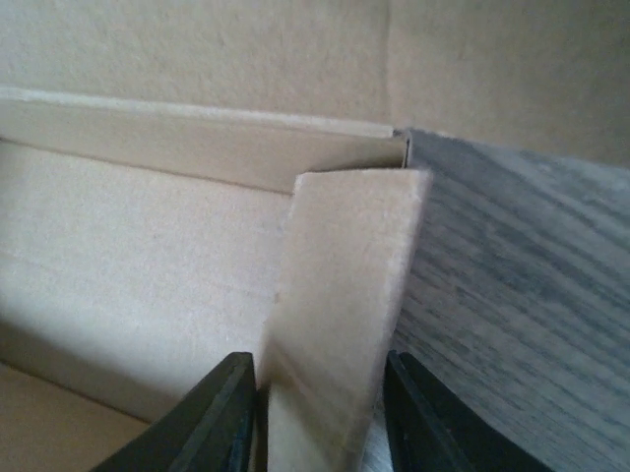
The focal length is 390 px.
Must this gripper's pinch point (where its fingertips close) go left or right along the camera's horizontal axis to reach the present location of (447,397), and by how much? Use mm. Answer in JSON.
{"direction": "right", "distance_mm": 22}

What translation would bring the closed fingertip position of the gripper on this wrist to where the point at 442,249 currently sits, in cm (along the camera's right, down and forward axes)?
(3.6, -3.1, 1.6)

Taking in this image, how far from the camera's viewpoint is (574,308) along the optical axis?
10.1 centimetres

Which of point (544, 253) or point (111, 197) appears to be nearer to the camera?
point (544, 253)

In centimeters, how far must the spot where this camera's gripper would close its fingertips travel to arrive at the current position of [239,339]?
4.1

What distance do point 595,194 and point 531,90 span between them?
0.109 feet

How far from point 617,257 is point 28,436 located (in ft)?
0.615

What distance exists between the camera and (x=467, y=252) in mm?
109

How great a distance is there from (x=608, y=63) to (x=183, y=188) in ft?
0.442

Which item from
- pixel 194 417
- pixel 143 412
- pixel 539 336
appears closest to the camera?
pixel 194 417

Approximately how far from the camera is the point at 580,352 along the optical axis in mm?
99

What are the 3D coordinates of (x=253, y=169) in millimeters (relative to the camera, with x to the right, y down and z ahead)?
(-18, -20, 116)

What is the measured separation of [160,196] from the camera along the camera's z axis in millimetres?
140

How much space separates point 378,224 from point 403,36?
0.075m

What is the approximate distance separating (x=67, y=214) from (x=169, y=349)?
6.9 cm

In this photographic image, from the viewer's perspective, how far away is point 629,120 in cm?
10.2

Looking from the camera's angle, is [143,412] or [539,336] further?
[143,412]

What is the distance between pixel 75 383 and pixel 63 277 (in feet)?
0.132

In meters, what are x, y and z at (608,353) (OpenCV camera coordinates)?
(0.076, 0.030, 0.098)

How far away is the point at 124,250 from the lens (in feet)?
0.468

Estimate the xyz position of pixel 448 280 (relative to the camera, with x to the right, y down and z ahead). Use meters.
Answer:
(0.039, 0.013, 0.110)

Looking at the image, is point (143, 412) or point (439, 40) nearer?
point (439, 40)

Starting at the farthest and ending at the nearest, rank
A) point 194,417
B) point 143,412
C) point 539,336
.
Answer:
point 143,412 → point 539,336 → point 194,417

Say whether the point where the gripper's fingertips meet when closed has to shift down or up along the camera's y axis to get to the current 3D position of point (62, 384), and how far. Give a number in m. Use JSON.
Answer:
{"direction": "down", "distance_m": 0.022}

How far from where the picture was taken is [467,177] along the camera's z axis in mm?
111

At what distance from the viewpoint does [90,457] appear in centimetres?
12.2

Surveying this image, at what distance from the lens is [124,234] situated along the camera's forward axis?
0.143 metres
